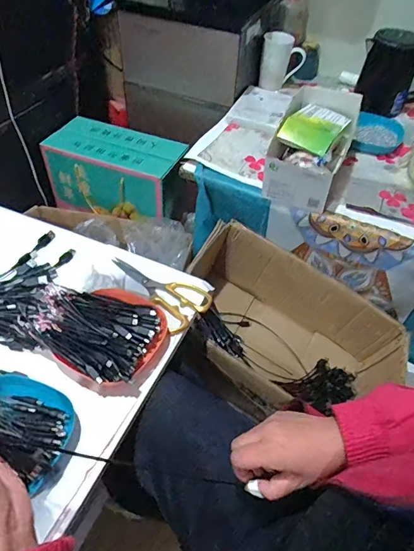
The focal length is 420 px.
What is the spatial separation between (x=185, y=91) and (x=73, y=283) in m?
0.593

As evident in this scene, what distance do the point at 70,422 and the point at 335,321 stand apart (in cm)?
63.1

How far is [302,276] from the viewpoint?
889 millimetres

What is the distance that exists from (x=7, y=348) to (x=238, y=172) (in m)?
0.523

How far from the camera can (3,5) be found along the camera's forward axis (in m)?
0.836

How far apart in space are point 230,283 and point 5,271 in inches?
19.14

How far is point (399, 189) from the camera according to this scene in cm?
79.5

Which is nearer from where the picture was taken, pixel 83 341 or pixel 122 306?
pixel 83 341

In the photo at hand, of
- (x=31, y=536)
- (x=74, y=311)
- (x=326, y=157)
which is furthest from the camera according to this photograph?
(x=326, y=157)

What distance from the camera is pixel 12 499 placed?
0.918ft

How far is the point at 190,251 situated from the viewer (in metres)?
0.973

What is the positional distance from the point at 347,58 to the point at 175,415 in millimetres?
933

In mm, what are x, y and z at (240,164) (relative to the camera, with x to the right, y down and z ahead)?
(68, -224, 838)

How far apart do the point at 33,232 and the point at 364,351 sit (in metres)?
0.727

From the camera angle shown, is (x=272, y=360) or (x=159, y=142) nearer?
(x=272, y=360)

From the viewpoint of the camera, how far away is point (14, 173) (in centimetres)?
94.3

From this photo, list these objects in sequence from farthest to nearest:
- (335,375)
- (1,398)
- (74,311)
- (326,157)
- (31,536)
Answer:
(335,375)
(326,157)
(74,311)
(1,398)
(31,536)

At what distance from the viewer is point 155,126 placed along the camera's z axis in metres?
1.110

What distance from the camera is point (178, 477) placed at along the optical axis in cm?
51.9

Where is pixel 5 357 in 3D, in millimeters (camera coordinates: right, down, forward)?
(-270, 110, 557)

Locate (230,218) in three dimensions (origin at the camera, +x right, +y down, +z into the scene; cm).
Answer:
(4.8, -11.8, 86.1)

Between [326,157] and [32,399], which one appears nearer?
[32,399]

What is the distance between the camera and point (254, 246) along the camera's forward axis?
885mm
